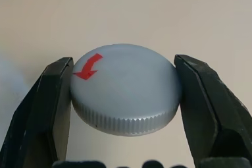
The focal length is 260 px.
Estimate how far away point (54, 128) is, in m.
0.083
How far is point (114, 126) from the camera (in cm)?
10.1
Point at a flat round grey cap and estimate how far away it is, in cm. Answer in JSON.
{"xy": [124, 88], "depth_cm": 10.9}
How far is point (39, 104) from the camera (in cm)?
8.9
